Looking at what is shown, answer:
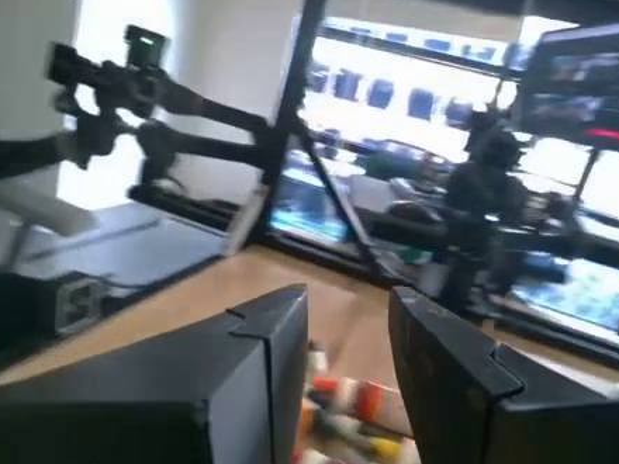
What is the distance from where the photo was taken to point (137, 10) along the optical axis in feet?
8.43

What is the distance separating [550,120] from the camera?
49.22 inches

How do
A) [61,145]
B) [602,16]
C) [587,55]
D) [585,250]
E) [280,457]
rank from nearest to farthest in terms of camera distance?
[280,457]
[61,145]
[585,250]
[587,55]
[602,16]

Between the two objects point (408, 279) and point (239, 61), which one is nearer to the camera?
point (408, 279)

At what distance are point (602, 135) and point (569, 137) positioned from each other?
0.10 metres

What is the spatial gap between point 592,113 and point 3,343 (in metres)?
1.28

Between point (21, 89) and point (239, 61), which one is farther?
point (239, 61)

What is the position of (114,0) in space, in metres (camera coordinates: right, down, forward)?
(-1.031, -1.224, 2.378)

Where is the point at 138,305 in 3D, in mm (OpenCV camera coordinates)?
(-190, 82, 507)

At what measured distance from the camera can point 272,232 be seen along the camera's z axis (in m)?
0.81

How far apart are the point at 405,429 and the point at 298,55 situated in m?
0.57

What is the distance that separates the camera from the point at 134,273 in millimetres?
572

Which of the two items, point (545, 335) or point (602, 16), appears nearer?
point (545, 335)

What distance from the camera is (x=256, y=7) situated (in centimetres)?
305.7

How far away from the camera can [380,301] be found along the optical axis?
2.321ft

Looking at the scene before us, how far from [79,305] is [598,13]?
3721 mm

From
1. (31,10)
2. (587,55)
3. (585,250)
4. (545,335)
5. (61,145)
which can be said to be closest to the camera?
(61,145)

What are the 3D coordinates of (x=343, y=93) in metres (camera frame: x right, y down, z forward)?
(0.264, -1.058, 3.462)

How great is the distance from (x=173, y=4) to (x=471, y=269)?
2777 mm

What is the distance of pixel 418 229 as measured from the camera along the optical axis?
3.385 feet

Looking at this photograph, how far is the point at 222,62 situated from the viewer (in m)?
3.10

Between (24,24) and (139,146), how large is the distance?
171.9 centimetres

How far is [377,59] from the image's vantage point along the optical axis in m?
3.33
